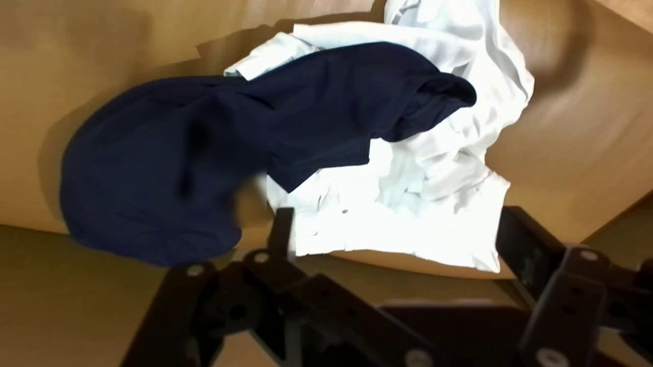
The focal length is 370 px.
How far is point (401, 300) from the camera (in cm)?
66.7
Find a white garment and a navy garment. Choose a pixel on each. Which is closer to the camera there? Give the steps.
White garment: at (413, 203), depth ~ 48.4 cm
Navy garment: at (191, 133), depth ~ 30.8 cm
Compare the depths: 30.8 < 48.4
Answer: navy garment
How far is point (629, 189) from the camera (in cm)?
61.8
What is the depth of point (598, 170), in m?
0.568
